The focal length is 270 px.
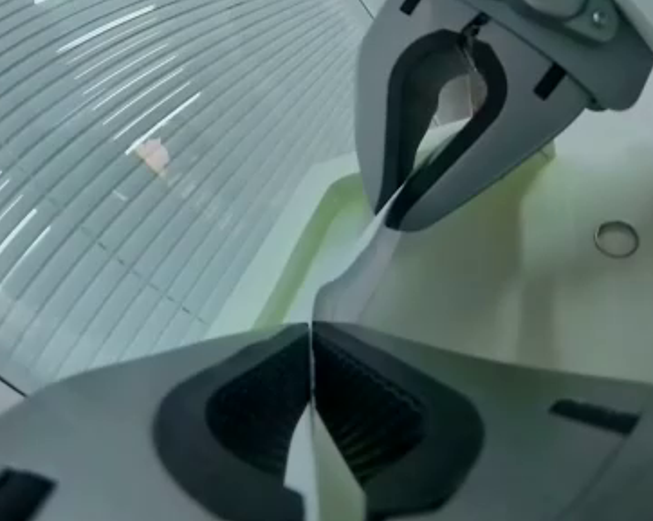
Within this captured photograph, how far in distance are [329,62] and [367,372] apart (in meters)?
0.55

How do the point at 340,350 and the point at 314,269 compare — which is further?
the point at 314,269

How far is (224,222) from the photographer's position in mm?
309

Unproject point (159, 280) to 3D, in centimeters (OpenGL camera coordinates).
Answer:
(-17.0, -2.7, -25.6)

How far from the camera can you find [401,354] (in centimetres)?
8.9

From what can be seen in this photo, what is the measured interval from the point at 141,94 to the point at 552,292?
15.45 inches

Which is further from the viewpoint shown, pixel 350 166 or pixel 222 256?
pixel 222 256

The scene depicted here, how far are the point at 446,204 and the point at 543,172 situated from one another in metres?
0.12

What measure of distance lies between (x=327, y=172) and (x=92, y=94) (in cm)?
25.5

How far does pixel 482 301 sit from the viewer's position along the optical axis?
0.517ft

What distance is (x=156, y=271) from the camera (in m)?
0.25

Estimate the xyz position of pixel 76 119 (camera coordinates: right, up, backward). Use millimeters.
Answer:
(-242, 122, -177)

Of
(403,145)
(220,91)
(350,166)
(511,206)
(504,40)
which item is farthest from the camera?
(220,91)

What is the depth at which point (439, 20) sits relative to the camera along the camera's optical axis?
0.261ft

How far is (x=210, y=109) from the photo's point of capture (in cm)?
28.1

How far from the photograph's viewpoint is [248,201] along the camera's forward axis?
0.33 m

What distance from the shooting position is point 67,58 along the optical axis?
0.500 ft

